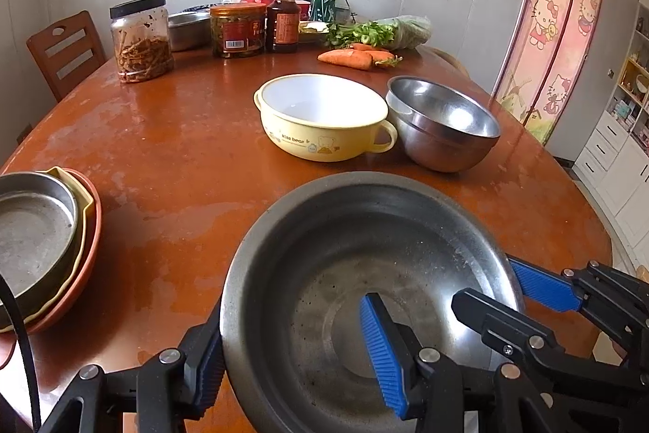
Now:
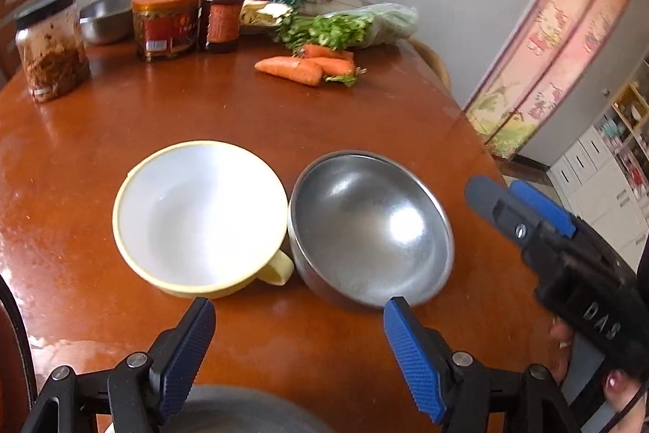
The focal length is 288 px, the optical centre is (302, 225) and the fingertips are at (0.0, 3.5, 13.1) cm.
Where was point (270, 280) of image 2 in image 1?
[377, 147]
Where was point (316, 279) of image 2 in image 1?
[427, 122]
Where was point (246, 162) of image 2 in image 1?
[345, 85]
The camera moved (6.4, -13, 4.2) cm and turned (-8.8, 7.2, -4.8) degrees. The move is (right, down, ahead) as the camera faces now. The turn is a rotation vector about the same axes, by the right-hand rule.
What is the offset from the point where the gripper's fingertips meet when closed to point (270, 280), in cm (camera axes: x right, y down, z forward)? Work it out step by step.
Same point in image 1: (377, 147)
Lens distortion: small
Without the rotation = (377, 147) rotated by (8.8, -7.2, 4.8) degrees = (351, 105)
Disparity in y = 105 - 280 = -175 px
Pixels from centre = 105 - 225 = -120 px
Depth = (focal length * move down - pixels from centre * move ahead) / disparity = (288 * (-13) - (-120) * 4.2) / (-175) = (-3744 - (-504)) / (-175) = -3240 / (-175) = 18.5 cm
Right of the camera = (x - centre x) * depth / focal length = (270 - 302) * 18.5 / 288 = -2.1 cm
Down from the camera = (y - centre y) * depth / focal length = (280 - 225) * 18.5 / 288 = 3.5 cm
Offset = (right, down, depth) - fingertips = (-2.1, 3.5, 18.5) - (0.0, 3.5, 13.1) = (-2.1, 0.0, 5.4) cm
Would the fingertips close on that exact spot? no
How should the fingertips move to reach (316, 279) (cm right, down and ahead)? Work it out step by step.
Same point in image 1: (427, 122)
Lens distortion: noticeable, but triangulation still works here
Without the rotation = (427, 122) rotated by (8.8, -7.2, 4.8) degrees = (403, 85)
Disparity in y = 85 - 279 = -194 px
Pixels from centre = 85 - 225 = -140 px
Depth = (focal length * move down - pixels from centre * move ahead) / disparity = (288 * (-13) - (-140) * 4.2) / (-194) = (-3744 - (-588)) / (-194) = -3156 / (-194) = 16.3 cm
Right of the camera = (x - centre x) * depth / focal length = (316 - 302) * 16.3 / 288 = 0.8 cm
Down from the camera = (y - centre y) * depth / focal length = (279 - 225) * 16.3 / 288 = 3.1 cm
Offset = (right, down, depth) - fingertips = (0.8, 3.1, 16.3) - (0.0, 3.5, 13.1) = (0.8, -0.4, 3.2) cm
Would the fingertips close on that exact spot? no
